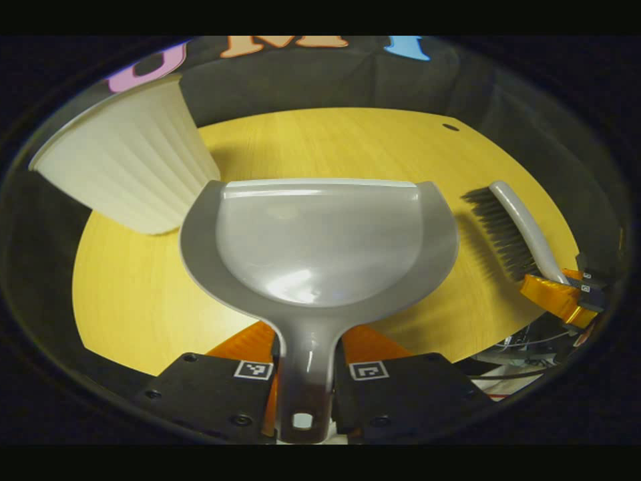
Camera distance of point (222, 371) (cm)? Use a full sentence.
From the viewpoint of this photo, point (222, 371) is 6cm away.
Judging by depth only, is point (183, 361) nearer to the viewer than point (368, 349)?
Yes
What's the depth to point (248, 350) (cm)? Use a full sentence.
From where the picture was taken, point (248, 350) is about 9cm away.
Let me check the distance from point (222, 371) to point (183, 361). (Unit: cm) Use a full sentence.
Going straight from point (222, 371) to point (183, 361) covers 2cm.
